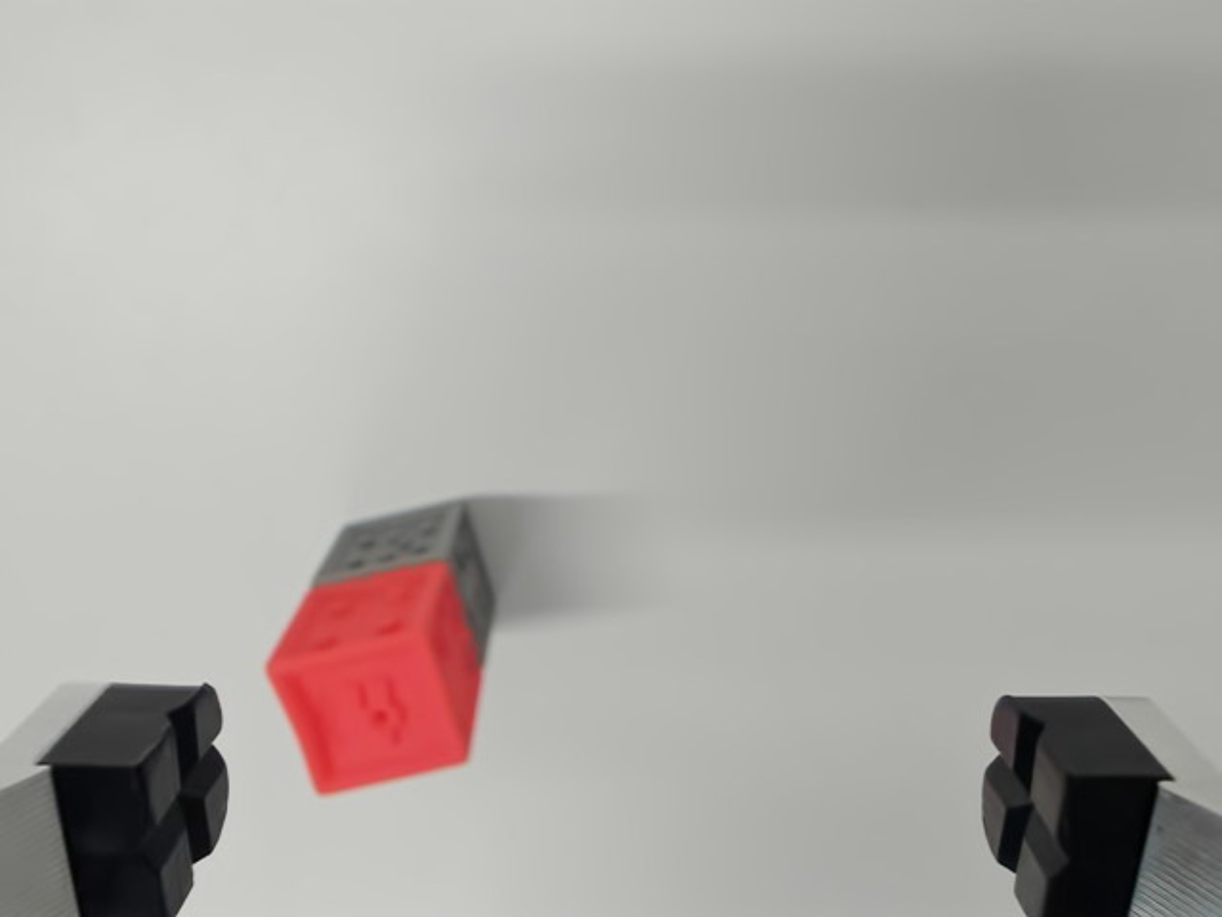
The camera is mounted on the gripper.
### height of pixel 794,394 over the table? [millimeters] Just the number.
0

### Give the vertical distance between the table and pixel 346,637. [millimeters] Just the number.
95

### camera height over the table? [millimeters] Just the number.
385

